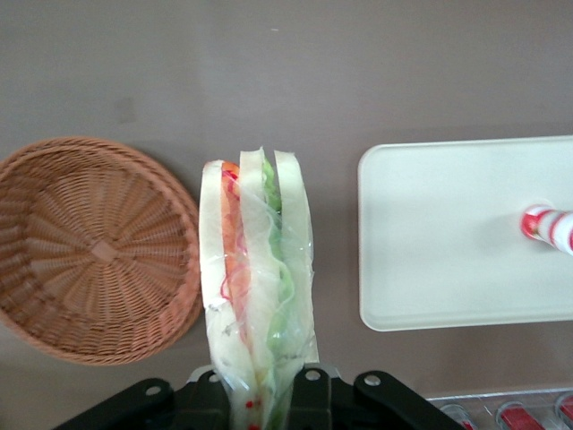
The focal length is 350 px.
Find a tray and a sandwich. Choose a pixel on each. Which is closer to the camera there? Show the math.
Tray: pixel (431, 241), depth: about 48.4 cm
Sandwich: pixel (256, 296), depth: about 13.5 cm
Comparison: 13.5 < 48.4
Closer: sandwich
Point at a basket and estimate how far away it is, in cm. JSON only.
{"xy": [89, 250], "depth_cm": 46.4}
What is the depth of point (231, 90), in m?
0.444
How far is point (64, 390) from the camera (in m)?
0.521
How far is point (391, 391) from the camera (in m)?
0.104
